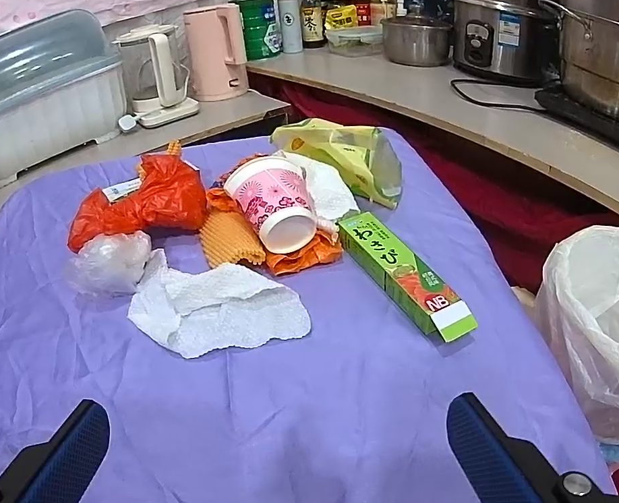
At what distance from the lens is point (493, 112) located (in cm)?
67.4

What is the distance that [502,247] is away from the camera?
0.699 metres

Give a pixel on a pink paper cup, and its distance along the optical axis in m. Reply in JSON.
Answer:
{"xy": [277, 204], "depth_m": 0.372}

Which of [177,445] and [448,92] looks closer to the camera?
[177,445]

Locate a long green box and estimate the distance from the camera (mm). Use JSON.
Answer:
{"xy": [405, 275], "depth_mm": 357}

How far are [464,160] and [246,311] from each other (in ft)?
1.816

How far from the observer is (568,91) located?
0.641 metres

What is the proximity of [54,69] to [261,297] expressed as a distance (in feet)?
2.406

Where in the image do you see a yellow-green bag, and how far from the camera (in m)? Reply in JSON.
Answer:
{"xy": [341, 154], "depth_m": 0.433}

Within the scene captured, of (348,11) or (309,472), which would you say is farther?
(348,11)

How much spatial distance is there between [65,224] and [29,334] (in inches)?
8.03

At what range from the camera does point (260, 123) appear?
35.09 inches

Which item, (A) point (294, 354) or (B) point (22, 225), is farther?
(B) point (22, 225)

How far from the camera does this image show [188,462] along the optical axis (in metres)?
0.249

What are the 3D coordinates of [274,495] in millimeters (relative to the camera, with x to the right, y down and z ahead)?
(-20, 156, 232)

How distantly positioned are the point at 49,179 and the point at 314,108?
595mm

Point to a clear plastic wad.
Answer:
(108, 261)

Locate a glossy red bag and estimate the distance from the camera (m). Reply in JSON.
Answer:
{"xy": [145, 204], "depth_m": 0.410}

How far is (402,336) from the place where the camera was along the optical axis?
33.9cm

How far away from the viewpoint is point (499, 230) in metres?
0.685

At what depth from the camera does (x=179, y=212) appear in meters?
0.418

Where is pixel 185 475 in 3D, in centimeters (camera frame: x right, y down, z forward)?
(-8.2, 15.0, 24.2)
